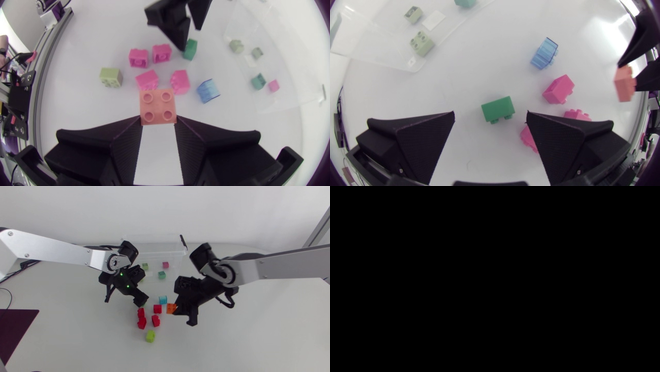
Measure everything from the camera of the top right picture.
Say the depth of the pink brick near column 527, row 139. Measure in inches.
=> 4.4 in
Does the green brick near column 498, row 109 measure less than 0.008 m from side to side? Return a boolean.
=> False
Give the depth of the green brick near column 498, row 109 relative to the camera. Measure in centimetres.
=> 11.8 cm
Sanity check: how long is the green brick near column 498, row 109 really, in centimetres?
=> 3.2 cm
